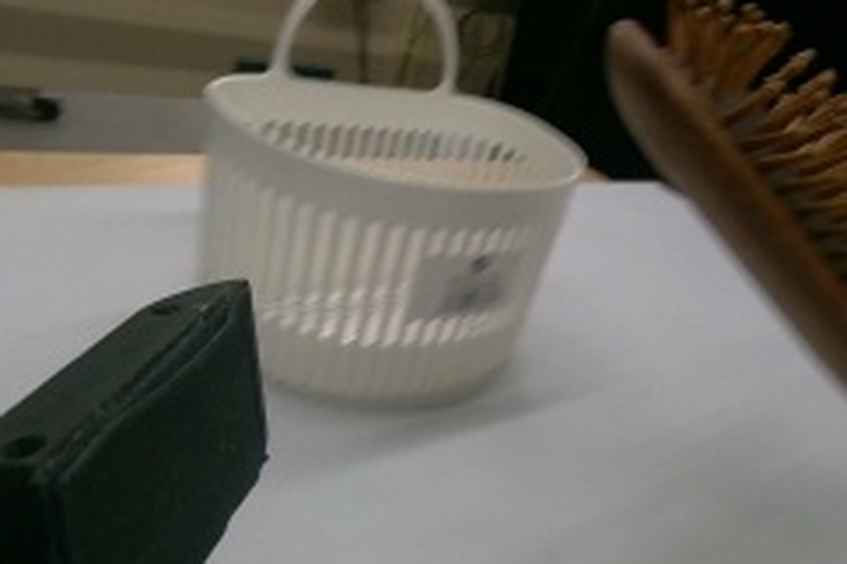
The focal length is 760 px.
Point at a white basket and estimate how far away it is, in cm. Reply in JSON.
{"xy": [386, 190], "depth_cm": 25.9}
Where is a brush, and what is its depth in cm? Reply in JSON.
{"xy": [761, 145], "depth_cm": 18.7}
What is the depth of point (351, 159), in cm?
37.2
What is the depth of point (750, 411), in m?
0.394
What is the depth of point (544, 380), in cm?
36.6
